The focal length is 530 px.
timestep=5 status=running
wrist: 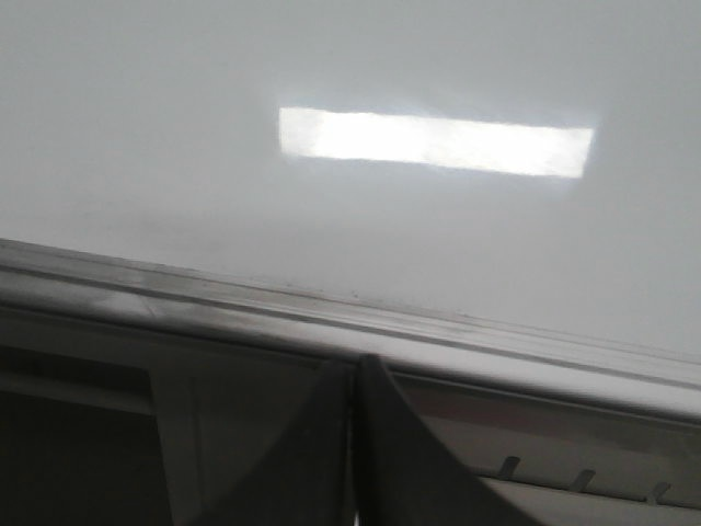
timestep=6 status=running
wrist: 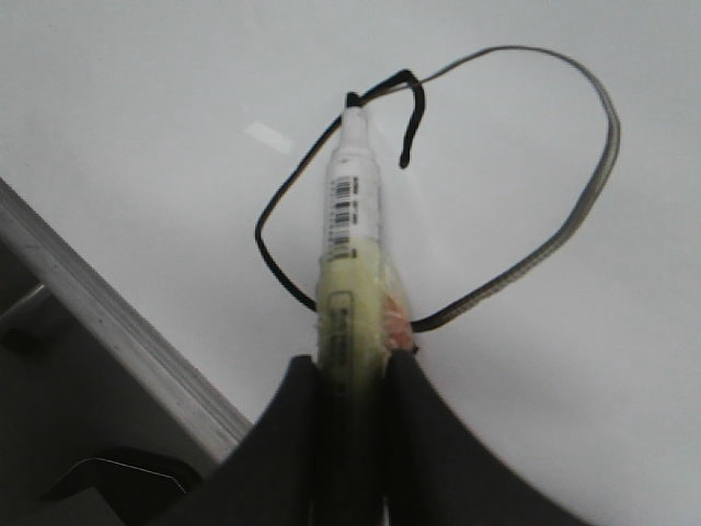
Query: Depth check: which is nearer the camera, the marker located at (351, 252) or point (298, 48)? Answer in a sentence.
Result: The marker located at (351, 252) is closer.
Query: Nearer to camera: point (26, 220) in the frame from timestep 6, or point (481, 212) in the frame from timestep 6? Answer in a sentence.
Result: Point (481, 212) in the frame from timestep 6 is in front.
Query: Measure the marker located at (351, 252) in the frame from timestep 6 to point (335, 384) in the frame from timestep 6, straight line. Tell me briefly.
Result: Around 0.030 metres.
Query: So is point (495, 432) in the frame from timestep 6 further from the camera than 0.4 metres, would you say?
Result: nope
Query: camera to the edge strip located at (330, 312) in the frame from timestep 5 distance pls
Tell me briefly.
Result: Roughly 0.181 metres.
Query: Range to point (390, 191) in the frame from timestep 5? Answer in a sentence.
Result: I'd estimate 0.195 metres.
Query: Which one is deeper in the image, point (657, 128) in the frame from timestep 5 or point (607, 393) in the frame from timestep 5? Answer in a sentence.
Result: The more distant is point (657, 128) in the frame from timestep 5.
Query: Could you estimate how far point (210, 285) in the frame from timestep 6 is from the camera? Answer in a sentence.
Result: Point (210, 285) in the frame from timestep 6 sits about 0.191 metres away.
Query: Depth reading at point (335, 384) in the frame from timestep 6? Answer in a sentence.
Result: The camera is 0.104 metres from point (335, 384) in the frame from timestep 6.
